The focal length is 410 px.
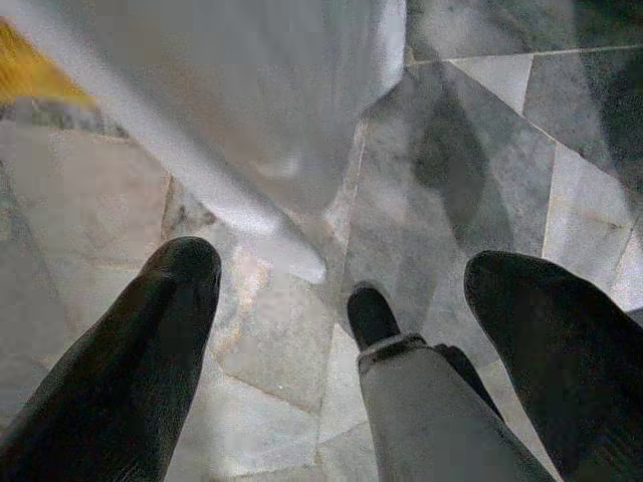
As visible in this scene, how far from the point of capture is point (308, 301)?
0.63 m

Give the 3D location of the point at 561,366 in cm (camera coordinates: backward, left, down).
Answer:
(-6.9, -4.1, 2.1)

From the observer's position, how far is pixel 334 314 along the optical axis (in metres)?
0.63

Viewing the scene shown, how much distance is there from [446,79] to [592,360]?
65.4 centimetres

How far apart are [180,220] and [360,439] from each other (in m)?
0.44

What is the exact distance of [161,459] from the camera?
0.07 m

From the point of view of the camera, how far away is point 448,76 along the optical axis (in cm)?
63.6

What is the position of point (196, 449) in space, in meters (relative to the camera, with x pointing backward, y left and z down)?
(-0.632, 0.196, 0.325)

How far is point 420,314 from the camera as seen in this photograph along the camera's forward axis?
62.8 centimetres

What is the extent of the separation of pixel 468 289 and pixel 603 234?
2.174 feet

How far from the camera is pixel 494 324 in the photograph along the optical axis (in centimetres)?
9.2

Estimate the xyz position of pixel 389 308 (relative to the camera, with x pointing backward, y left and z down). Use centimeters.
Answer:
(-60.8, -10.0, 10.1)

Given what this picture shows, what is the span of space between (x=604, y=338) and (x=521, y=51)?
70.6 cm

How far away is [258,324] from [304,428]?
17.5 centimetres

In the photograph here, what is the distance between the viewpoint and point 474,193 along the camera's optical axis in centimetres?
63.3

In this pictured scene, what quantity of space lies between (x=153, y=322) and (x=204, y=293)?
23mm

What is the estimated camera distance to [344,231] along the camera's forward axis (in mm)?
637

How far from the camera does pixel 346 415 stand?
0.63 meters
